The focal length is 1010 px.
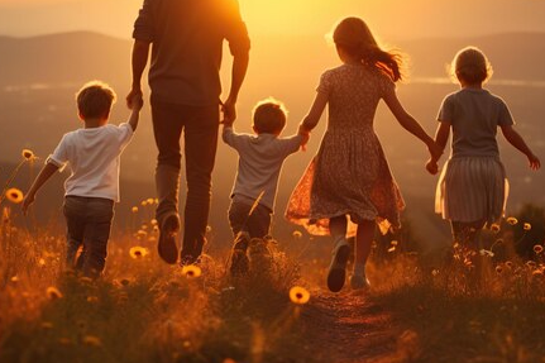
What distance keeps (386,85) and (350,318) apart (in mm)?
2025

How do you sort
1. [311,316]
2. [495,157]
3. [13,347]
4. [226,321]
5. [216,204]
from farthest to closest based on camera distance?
1. [216,204]
2. [495,157]
3. [311,316]
4. [226,321]
5. [13,347]

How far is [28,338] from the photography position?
14.6 ft

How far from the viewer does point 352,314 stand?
7438mm

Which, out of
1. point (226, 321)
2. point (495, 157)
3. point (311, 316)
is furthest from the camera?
point (495, 157)

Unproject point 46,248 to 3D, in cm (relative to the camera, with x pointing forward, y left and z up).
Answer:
(793, 178, -53)

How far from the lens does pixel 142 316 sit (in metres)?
5.39

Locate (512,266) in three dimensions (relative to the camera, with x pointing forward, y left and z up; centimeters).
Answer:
(836, -198, -70)

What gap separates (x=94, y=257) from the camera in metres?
7.20

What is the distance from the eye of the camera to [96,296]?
566cm

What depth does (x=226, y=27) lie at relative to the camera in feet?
25.9

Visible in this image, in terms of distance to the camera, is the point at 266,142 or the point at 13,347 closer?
the point at 13,347

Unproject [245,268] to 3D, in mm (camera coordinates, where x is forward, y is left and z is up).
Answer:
(7525, 198, -650)

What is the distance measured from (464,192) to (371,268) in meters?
2.62

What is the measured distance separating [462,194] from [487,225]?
0.44 m

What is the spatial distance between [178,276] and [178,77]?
1876 mm

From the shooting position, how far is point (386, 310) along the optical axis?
23.9 ft

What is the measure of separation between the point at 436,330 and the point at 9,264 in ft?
8.22

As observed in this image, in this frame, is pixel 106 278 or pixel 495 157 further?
pixel 495 157

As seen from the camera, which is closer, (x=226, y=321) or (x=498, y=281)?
(x=226, y=321)

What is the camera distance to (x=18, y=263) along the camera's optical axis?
6250 millimetres

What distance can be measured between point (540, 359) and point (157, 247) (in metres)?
3.79

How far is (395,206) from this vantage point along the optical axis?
829 centimetres
